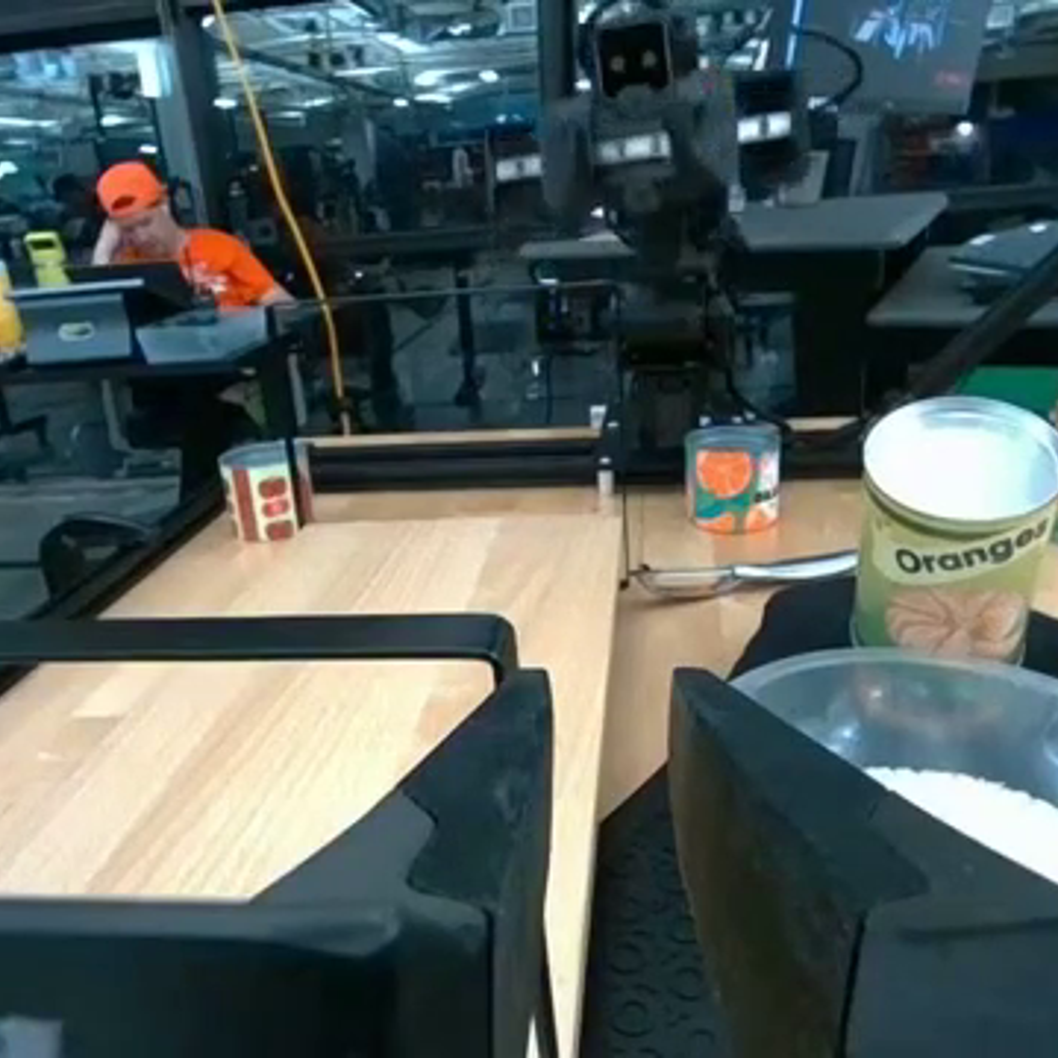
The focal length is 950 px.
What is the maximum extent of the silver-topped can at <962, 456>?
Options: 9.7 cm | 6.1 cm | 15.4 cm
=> 9.7 cm
